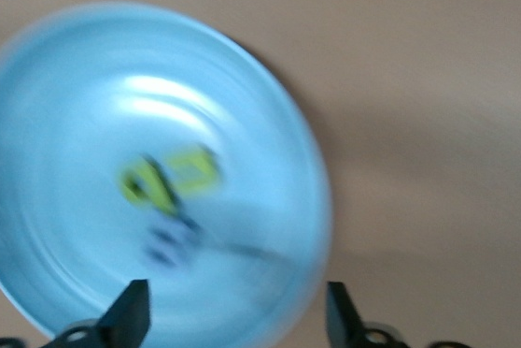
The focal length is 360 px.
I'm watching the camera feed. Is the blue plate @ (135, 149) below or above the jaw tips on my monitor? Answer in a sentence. In the image, the blue plate @ (135, 149) is above the jaw tips.
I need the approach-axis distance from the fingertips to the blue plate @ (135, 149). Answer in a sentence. Measured along the approach axis, the fingertips are short of the blue plate @ (135, 149) by 4.1 cm.
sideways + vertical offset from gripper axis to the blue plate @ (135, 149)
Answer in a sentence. To center the blue plate @ (135, 149) on the tool axis, the gripper moves 5.8 cm to the left and 7.0 cm up.
